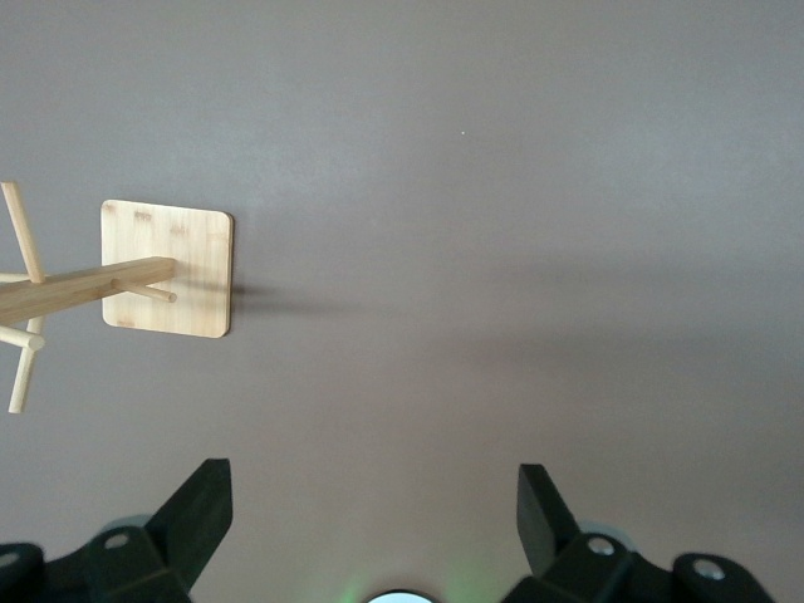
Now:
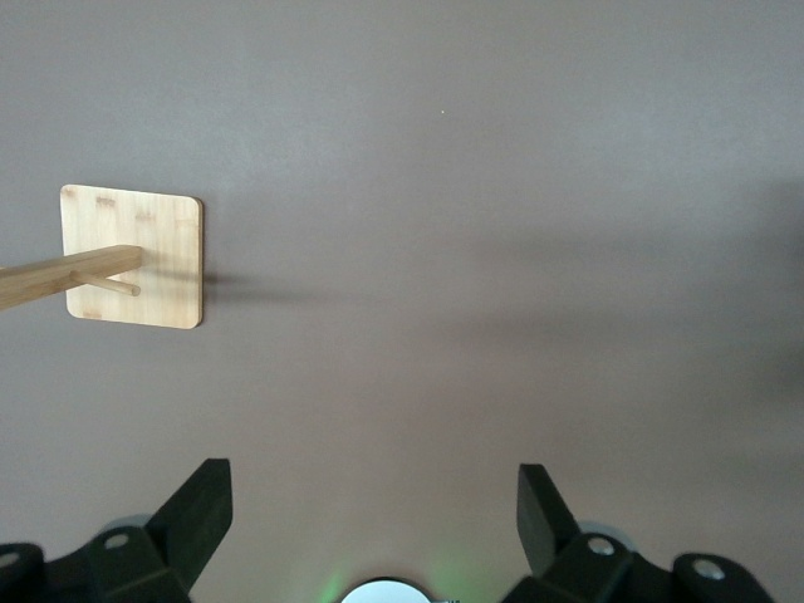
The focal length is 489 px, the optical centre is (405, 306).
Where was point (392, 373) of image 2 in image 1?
[411, 384]
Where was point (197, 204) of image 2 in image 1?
[228, 218]
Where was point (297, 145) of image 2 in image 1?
[324, 163]
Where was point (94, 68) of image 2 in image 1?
[138, 92]
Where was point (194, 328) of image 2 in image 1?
[221, 337]
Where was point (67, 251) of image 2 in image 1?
[105, 262]
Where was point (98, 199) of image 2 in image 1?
[136, 213]
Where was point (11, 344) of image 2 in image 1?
[49, 351]
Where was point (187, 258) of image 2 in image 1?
[217, 270]
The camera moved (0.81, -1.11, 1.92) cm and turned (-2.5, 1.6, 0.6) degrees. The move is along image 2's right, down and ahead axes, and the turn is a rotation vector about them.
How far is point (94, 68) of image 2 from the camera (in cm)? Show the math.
In image 1: (138, 92)
Lens distortion: small
Corrected for the turn = (138, 92) rotated by (2.5, -1.6, -0.6) degrees = (112, 65)
Parallax in x = 112 - 94 = 18 px
Pixels from centre = 112 - 405 = -293 px
Depth = (focal length * move right - pixels from centre * move ahead) / parallax = (489 * 0.81 - (-293) * 1.92) / 18 = (396.09 - (-562.56)) / 18 = 958.65 / 18 = 53.3 cm
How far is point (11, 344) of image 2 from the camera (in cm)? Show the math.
In image 1: (49, 351)
Lens distortion: small
Corrected for the turn = (49, 351) rotated by (2.5, -1.6, -0.6) degrees = (29, 334)
Parallax in x = 29 - 11 = 18 px
Pixels from centre = 29 - 405 = -376 px
Depth = (focal length * move right - pixels from centre * move ahead) / parallax = (489 * 0.81 - (-376) * 1.92) / 18 = (396.09 - (-721.92)) / 18 = 1118.01 / 18 = 62.1 cm
